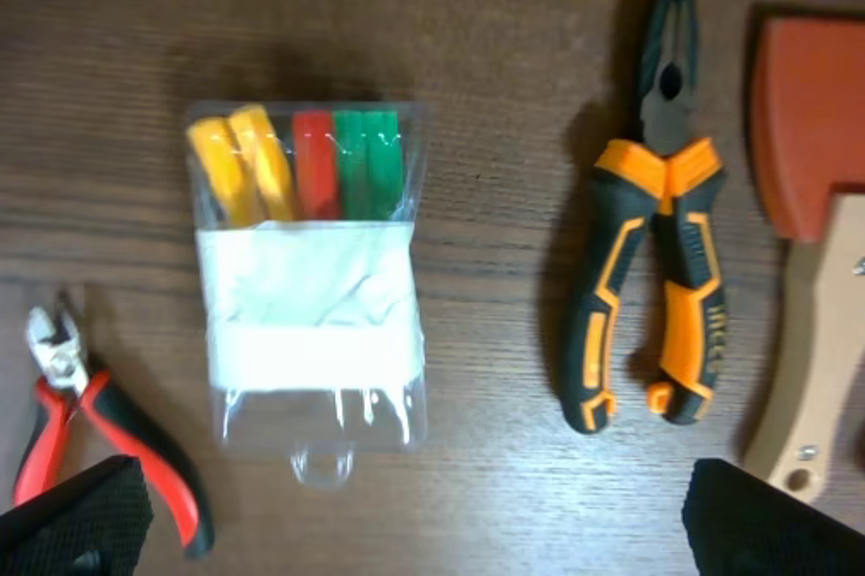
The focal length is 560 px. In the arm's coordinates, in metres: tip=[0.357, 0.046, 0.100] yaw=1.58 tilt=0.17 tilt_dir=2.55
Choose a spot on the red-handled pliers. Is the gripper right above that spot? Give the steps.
Red-handled pliers: pixel (67, 386)
Going straight down, the gripper lands at: (387, 331)
Error right in the image ≈ -0.108 m
Error up in the image ≈ -0.029 m
Image right, in the arm's axes = (cos(yaw), sin(yaw)) = (cos(1.58), sin(1.58)) = (-0.009, 1.000)
Image up, in the arm's axes = (-sin(yaw), cos(yaw)) = (-1.000, -0.009)
Move = error right × image right + error up × image up = -0.108 × (-0.009, 1.000) + (-0.029) × (-1.000, -0.009) = (0.030, -0.108) m
New position = tip + move = (0.357, 0.046) + (0.030, -0.108) = (0.387, -0.062) m
Length of the move = √(0.030² + (-0.108)²) = 0.112 m
Lined up (within 0.02 m)? 0.112 ≥ 0.02, so no
